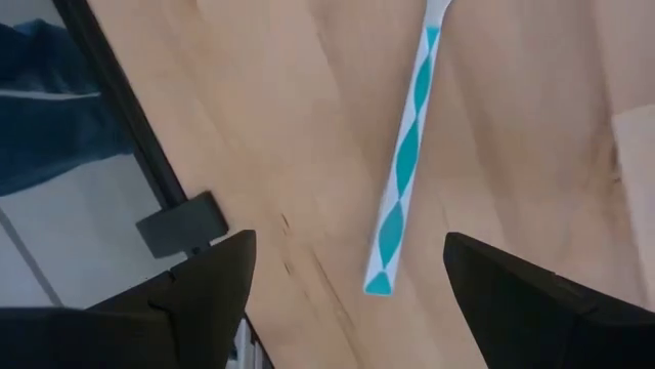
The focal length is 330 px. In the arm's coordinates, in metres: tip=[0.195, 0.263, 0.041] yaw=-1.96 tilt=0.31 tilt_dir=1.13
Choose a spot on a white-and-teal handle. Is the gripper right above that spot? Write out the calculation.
White-and-teal handle: at (394, 204)
Where the gripper would land: (379, 195)
Gap right in the picture ≈ 0.008 m
Gap up in the picture ≈ -0.001 m
Picture right, in the arm's axes = (cos(yaw), sin(yaw)) = (cos(-1.96), sin(-1.96)) = (-0.379, -0.925)
Picture up, in the arm's axes = (-sin(yaw), cos(yaw)) = (0.925, -0.379)
Move = gap right × picture right + gap up × picture up = 0.008 × (-0.379, -0.925) + (-0.001) × (0.925, -0.379) = (-0.004, -0.007) m
Goal = tip + move = (0.195, 0.263) + (-0.004, -0.007) = (0.191, 0.256) m
Distance to move = √((-0.004)² + (-0.007)²) = 0.008 m
Lined up (within 0.02 m)? 0.008 < 0.02, so yes
